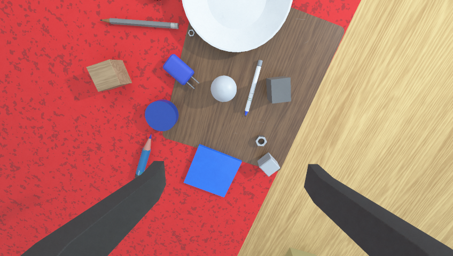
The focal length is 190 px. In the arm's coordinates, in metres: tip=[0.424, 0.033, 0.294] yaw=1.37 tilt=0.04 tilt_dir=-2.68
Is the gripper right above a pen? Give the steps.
Pen: pixel (253, 86)
Spot straight below the gripper: (231, 105)
Error right in the picture ~ 0.038 m
Error up in the picture ~ 0.036 m
Picture right, in the arm's axes = (cos(yaw), sin(yaw)) = (cos(1.37), sin(1.37)) = (0.199, 0.980)
Picture up, in the arm's axes = (-sin(yaw), cos(yaw)) = (-0.980, 0.199)
Move = error right * picture right + error up * picture up = 0.038 * (0.199, 0.980) + 0.036 * (-0.980, 0.199) = (-0.028, 0.044) m
Target = tip + move = (0.424, 0.033) + (-0.028, 0.044) = (0.396, 0.077) m
Distance to move = sqrt((-0.028)**2 + 0.044**2) = 0.052 m
Lined up (within 0.02 m)? 0.052 >= 0.02, so no
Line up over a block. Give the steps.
Block: pixel (278, 89)
Spot straight below the gripper: (231, 105)
Error right in the picture ~ 0.074 m
Error up in the picture ~ 0.037 m
Picture right, in the arm's axes = (cos(yaw), sin(yaw)) = (cos(1.37), sin(1.37)) = (0.199, 0.980)
Picture up, in the arm's axes = (-sin(yaw), cos(yaw)) = (-0.980, 0.199)
Move = error right * picture right + error up * picture up = 0.074 * (0.199, 0.980) + 0.037 * (-0.980, 0.199) = (-0.022, 0.080) m
Target = tip + move = (0.424, 0.033) + (-0.022, 0.080) = (0.402, 0.113) m
Distance to move = sqrt((-0.022)**2 + 0.080**2) = 0.083 m
Lined up before the move (within 0.02 m)? 0.083 >= 0.02, so no
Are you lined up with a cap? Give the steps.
Cap: pixel (161, 115)
Spot straight below the gripper: (231, 105)
Error right in the picture ~ -0.126 m
Error up in the picture ~ -0.017 m
Picture right, in the arm's axes = (cos(yaw), sin(yaw)) = (cos(1.37), sin(1.37)) = (0.199, 0.980)
Picture up, in the arm's axes = (-sin(yaw), cos(yaw)) = (-0.980, 0.199)
Move = error right * picture right + error up * picture up = -0.126 * (0.199, 0.980) + (-0.017) * (-0.980, 0.199) = (-0.008, -0.127) m
Target = tip + move = (0.424, 0.033) + (-0.008, -0.127) = (0.416, -0.094) m
Distance to move = sqrt((-0.008)**2 + (-0.127)**2) = 0.127 m
Lined up (within 0.02 m)? 0.127 >= 0.02, so no
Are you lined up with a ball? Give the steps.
Ball: pixel (223, 88)
Spot straight below the gripper: (231, 105)
Error right in the picture ~ -0.014 m
Error up in the picture ~ 0.036 m
Picture right, in the arm's axes = (cos(yaw), sin(yaw)) = (cos(1.37), sin(1.37)) = (0.199, 0.980)
Picture up, in the arm's axes = (-sin(yaw), cos(yaw)) = (-0.980, 0.199)
Move = error right * picture right + error up * picture up = -0.014 * (0.199, 0.980) + 0.036 * (-0.980, 0.199) = (-0.038, -0.007) m
Target = tip + move = (0.424, 0.033) + (-0.038, -0.007) = (0.386, 0.026) m
Distance to move = sqrt((-0.038)**2 + (-0.007)**2) = 0.039 m
Lined up (within 0.02 m)? 0.039 >= 0.02, so no
